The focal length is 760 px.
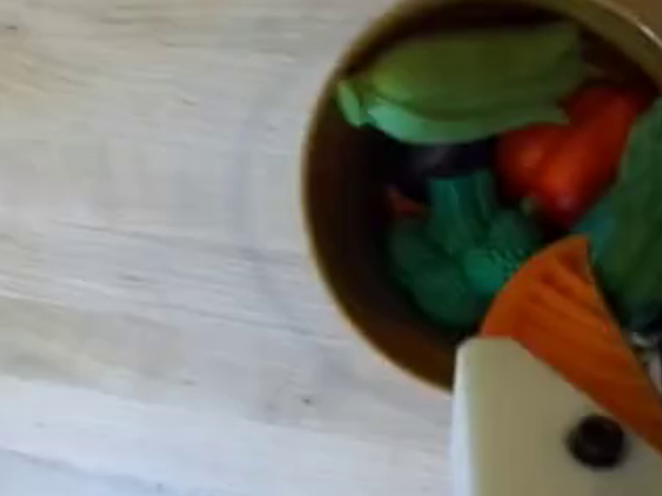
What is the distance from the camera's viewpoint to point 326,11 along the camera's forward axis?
36.9cm

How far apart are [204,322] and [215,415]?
0.159 ft

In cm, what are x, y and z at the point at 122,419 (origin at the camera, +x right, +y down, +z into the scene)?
(-11.0, 9.2, 42.5)

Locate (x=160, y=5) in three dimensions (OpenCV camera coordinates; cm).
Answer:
(-8.3, -12.0, 39.9)

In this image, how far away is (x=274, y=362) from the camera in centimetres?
39.1

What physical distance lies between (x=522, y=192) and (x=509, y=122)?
0.029 m

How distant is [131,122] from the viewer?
0.412 metres

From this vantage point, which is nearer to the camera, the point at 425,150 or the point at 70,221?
the point at 425,150

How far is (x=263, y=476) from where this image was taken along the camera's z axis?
0.397 meters

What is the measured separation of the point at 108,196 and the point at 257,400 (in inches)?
5.24

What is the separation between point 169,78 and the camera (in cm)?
40.2

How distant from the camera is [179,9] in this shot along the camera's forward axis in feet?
1.299

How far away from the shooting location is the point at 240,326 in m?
0.397

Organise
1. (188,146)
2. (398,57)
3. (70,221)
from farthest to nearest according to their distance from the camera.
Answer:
(70,221)
(188,146)
(398,57)

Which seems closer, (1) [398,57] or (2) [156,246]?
(1) [398,57]

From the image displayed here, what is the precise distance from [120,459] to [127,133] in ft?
0.570

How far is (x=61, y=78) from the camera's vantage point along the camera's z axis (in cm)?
42.5

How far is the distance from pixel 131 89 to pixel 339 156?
0.163 metres

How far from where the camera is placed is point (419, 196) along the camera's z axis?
302 millimetres

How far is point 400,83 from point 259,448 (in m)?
0.220

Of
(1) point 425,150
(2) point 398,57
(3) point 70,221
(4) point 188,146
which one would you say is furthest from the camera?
(3) point 70,221

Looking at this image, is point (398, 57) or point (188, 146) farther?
point (188, 146)

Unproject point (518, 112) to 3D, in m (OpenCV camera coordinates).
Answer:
(0.067, -0.048, 0.268)
